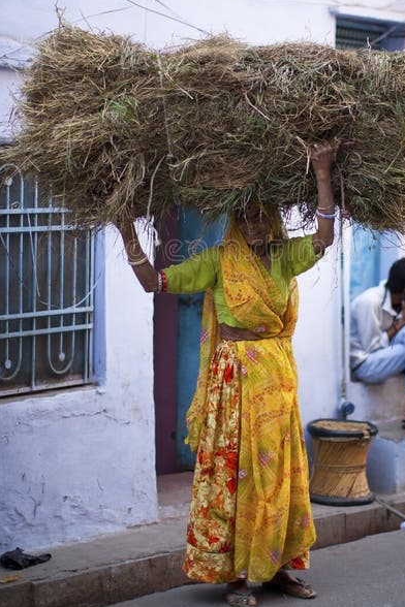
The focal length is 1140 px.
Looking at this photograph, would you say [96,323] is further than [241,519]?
Yes

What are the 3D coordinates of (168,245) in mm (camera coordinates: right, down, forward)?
(-208, -362, 7034)

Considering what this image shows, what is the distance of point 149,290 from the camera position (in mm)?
5051

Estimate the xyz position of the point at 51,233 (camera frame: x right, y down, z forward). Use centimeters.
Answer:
(-85, -39, 640)

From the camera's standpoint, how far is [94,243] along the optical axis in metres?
6.55

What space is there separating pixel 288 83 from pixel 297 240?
819 millimetres

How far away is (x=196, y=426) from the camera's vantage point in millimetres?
5303

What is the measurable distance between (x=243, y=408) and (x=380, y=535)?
97.0 inches

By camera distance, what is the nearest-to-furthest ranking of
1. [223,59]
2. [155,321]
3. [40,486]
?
[223,59] → [40,486] → [155,321]

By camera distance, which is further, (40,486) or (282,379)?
(40,486)

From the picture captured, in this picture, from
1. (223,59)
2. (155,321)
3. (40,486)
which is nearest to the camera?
(223,59)

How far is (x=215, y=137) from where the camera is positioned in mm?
4665

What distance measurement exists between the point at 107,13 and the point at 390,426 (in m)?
3.71

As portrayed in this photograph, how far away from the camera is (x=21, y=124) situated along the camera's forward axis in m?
5.36

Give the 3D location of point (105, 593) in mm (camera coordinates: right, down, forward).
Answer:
(-494, 1484, 5939)

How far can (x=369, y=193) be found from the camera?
4.83 metres

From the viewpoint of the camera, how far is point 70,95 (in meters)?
4.84

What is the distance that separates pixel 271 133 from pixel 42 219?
6.87 ft

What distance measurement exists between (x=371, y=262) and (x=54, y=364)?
11.6ft

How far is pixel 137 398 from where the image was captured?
6759 mm

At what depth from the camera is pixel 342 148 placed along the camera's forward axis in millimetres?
4769

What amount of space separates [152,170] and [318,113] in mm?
773

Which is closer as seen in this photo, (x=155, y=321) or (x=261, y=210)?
(x=261, y=210)
